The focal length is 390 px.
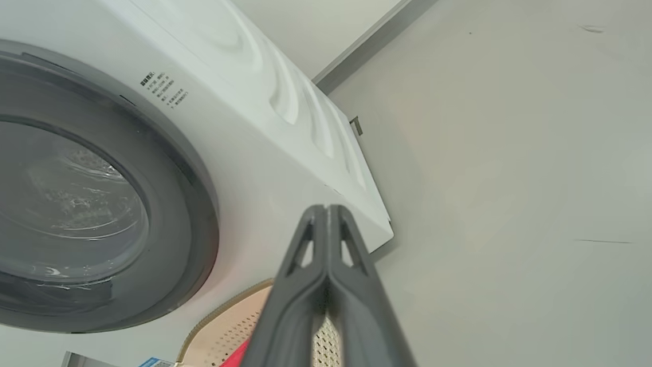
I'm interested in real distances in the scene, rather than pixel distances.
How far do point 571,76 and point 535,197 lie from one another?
0.712ft

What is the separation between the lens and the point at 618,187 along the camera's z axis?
1.576ft

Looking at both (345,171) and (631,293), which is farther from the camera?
(345,171)

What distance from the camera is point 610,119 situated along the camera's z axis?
1.761ft

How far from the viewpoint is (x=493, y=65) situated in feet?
2.475

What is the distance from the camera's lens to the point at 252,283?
65.4 cm

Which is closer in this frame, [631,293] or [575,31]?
[631,293]

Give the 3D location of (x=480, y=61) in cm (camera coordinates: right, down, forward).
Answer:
(30.3, -24.3, 78.6)

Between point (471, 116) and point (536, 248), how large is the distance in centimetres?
29.2

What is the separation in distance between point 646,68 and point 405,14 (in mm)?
695

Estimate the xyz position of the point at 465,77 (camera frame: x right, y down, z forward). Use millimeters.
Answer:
(275, -210, 789)

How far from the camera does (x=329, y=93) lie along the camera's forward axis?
1170mm

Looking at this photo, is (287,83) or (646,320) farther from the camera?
(287,83)

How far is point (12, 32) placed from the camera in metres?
0.362

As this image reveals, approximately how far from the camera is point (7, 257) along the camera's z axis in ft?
1.721

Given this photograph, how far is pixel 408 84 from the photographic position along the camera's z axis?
91.9 cm

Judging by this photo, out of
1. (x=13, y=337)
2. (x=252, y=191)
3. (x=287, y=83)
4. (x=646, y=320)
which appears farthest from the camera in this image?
(x=13, y=337)

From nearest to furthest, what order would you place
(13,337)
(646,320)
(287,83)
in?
(646,320), (287,83), (13,337)

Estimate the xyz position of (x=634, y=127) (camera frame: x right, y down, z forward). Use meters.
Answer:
(0.392, -0.072, 0.508)

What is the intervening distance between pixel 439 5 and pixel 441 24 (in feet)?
0.310

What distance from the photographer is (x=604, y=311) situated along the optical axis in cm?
42.3

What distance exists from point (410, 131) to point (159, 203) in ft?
1.718

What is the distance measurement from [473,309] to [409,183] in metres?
0.272
